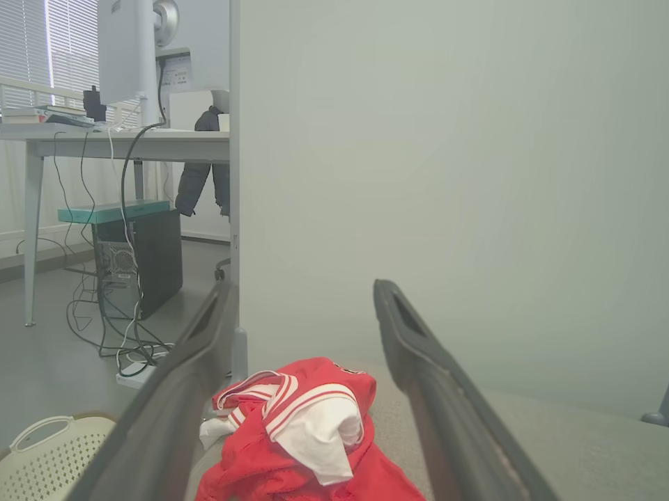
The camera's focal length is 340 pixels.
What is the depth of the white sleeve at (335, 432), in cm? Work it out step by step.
Real size ≈ 6.9 cm
Edge pixels: (305, 465), (358, 408)
Size in the image = √((358 - 305)² + (465 - 408)²) = 78 px
Depth = focal length × real size / size in the image = 340 × 6.9 / 78 = 30.1 cm
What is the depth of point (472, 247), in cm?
71.4
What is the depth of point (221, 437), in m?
0.408
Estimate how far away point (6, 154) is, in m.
2.085
